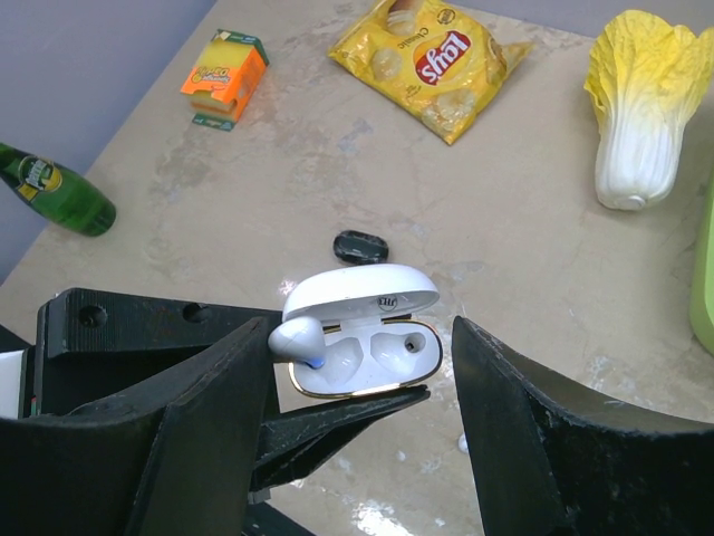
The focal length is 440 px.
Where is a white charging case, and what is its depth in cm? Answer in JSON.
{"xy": [377, 354], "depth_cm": 15.1}
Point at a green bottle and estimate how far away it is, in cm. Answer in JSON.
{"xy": [58, 192], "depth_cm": 51.7}
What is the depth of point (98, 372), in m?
0.14
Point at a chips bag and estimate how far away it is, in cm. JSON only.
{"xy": [425, 55], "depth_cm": 58.6}
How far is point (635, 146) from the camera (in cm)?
44.7
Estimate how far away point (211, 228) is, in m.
0.58
